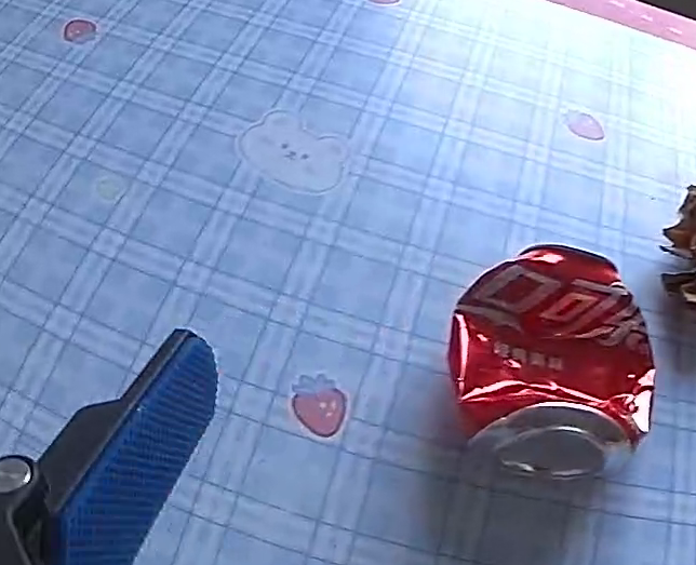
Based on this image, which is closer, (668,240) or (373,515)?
(373,515)

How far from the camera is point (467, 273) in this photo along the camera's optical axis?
349 mm

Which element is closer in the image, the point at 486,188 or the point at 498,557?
the point at 498,557

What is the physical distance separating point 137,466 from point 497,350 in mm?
223

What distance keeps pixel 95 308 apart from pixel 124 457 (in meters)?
0.251

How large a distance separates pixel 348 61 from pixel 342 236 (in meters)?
0.144

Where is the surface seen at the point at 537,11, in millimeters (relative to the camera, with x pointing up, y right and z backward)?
(214, 147, -481)

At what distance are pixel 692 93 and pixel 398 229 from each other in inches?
10.69

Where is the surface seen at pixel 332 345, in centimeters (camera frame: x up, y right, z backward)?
(-3.0, -0.8, -32.3)

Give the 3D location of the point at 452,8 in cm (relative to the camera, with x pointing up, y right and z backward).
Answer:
(20.8, 7.6, -47.2)

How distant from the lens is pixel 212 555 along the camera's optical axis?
0.265m

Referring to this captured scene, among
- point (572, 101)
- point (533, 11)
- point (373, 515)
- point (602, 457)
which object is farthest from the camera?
point (533, 11)

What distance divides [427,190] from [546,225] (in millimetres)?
71

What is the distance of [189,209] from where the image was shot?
357 millimetres

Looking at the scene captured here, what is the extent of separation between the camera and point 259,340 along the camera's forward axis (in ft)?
1.053

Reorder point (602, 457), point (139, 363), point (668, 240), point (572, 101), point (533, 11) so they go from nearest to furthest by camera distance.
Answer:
point (602, 457) → point (139, 363) → point (668, 240) → point (572, 101) → point (533, 11)

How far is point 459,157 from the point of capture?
0.392 m

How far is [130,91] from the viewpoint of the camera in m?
0.400

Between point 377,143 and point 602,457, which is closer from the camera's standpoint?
point 602,457

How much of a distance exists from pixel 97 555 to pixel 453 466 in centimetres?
23.3

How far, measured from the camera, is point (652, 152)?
1.337 ft

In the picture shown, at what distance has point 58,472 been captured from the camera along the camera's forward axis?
0.081 metres

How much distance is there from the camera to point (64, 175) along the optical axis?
0.361m
